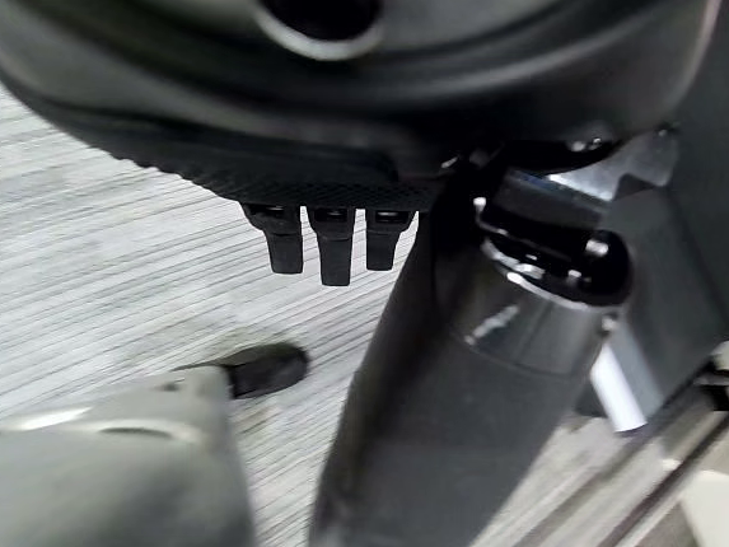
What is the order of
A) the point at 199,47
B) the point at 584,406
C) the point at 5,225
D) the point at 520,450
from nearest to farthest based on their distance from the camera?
the point at 199,47
the point at 520,450
the point at 5,225
the point at 584,406

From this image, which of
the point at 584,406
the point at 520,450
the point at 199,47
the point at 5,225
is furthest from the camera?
the point at 584,406

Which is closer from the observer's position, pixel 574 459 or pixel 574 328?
pixel 574 328

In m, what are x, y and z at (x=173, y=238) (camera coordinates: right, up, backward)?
(-0.283, 0.051, -0.594)

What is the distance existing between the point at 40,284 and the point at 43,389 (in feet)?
0.46

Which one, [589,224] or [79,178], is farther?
[79,178]

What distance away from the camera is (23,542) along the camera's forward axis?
16.6 cm

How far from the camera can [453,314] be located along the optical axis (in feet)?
0.21

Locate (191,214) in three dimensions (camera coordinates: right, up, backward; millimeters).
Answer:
(-262, 89, -605)

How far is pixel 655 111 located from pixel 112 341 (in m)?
0.64

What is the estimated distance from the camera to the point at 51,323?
1.771 ft

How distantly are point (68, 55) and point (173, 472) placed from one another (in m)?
0.25

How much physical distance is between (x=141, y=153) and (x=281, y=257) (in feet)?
0.34

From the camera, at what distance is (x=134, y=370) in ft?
1.81

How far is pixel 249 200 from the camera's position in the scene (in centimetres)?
9.1

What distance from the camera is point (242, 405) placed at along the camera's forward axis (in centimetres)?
58.2

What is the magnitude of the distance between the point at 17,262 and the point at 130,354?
0.19 m

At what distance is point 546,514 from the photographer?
68.0 cm

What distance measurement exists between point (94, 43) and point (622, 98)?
6.6 cm

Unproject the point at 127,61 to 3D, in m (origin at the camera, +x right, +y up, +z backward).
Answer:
(-0.028, 0.025, -0.048)

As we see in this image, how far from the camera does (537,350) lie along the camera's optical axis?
0.204ft

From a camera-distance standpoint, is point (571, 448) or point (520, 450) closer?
point (520, 450)

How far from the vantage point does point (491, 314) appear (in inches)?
2.44
